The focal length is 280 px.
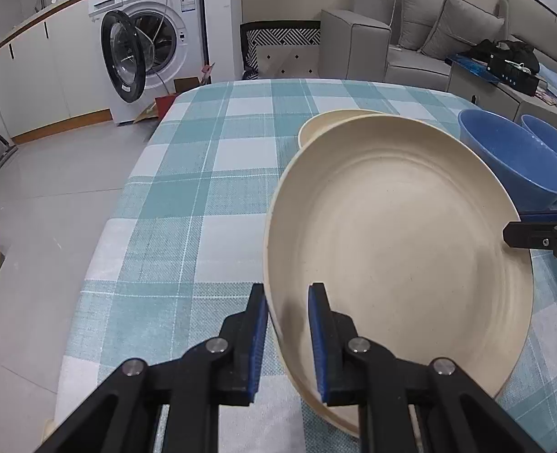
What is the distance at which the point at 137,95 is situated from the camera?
1.02m

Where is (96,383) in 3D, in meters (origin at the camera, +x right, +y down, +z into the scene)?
(-0.137, 0.117, 0.150)

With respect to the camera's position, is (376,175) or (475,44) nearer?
(376,175)

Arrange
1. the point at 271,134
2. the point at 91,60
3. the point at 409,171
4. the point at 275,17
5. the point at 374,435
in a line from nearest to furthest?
the point at 374,435
the point at 409,171
the point at 271,134
the point at 91,60
the point at 275,17

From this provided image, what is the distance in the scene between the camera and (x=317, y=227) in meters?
0.15

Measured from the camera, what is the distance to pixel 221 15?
1027 millimetres

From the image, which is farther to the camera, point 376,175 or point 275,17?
point 275,17

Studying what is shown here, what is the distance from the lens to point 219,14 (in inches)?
40.24

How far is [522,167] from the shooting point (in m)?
0.26

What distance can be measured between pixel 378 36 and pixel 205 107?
0.92 meters

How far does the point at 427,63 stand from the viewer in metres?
1.10

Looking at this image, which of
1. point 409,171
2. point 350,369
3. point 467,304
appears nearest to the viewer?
point 350,369

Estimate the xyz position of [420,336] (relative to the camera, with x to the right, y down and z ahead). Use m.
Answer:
(0.080, 0.063, 0.135)

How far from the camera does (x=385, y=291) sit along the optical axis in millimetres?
145

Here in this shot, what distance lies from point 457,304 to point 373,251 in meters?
0.07

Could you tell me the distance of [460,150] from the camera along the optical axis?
0.17 meters

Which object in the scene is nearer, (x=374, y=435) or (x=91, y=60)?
(x=374, y=435)

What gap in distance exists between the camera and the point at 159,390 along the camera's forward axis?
0.211 ft

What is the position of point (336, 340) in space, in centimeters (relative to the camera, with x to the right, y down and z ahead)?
(1.8, 3.6, 8.2)

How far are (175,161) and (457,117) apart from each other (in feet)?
1.71

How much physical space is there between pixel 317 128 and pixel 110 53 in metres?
1.35

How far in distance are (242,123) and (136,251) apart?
9.81 inches

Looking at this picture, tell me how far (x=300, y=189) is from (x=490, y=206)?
0.492 feet
